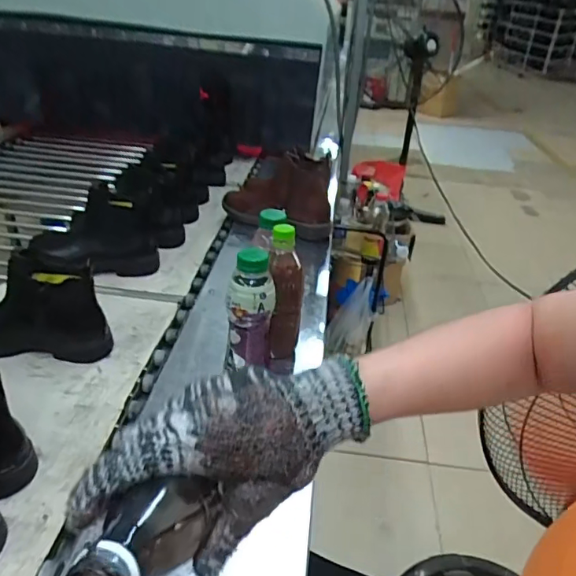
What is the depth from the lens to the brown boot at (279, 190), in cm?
118.7
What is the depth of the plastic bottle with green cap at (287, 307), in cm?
74.1
